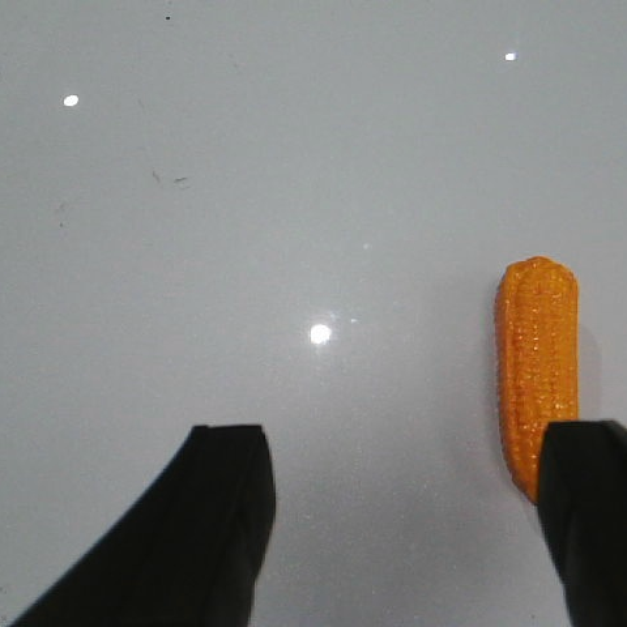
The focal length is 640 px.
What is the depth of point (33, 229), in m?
0.481
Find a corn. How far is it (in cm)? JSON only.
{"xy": [537, 303], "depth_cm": 34.8}
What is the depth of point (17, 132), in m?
0.548
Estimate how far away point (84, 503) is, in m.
0.356
